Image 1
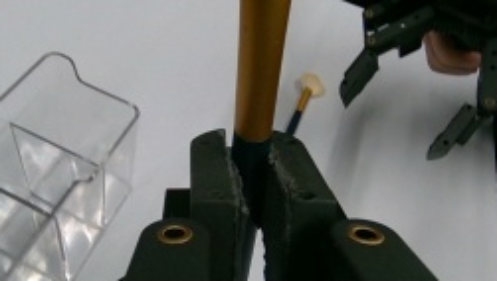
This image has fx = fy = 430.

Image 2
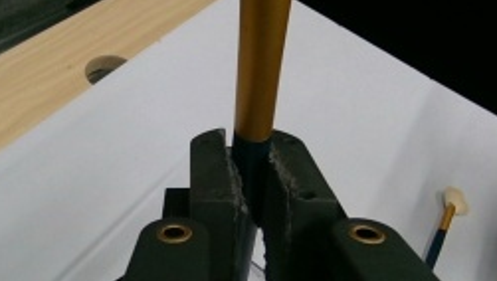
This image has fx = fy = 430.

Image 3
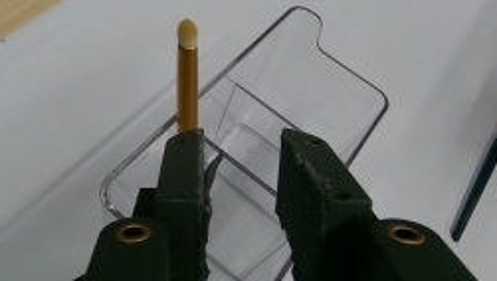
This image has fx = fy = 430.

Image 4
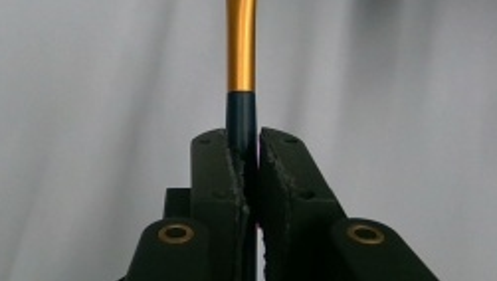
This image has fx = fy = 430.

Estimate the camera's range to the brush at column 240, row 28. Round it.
9 cm
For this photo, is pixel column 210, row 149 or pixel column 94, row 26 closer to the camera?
Pixel column 210, row 149
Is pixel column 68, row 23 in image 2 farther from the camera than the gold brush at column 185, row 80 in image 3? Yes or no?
Yes
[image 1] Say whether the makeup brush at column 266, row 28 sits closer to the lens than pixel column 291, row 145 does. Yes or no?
Yes
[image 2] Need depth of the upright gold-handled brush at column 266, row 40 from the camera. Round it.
8 cm
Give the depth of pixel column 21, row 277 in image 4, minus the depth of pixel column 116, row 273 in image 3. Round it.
10 cm
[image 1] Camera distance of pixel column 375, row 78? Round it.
46 cm
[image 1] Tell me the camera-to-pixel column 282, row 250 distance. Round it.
8 cm
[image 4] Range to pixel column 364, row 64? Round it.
20 cm
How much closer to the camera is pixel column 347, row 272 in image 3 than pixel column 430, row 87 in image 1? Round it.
39 cm
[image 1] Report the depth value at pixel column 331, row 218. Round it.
8 cm
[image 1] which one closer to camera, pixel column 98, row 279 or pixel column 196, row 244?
Pixel column 196, row 244
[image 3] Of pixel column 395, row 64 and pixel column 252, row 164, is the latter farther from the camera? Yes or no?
No
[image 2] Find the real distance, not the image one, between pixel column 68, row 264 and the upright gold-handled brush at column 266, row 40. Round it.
24 cm
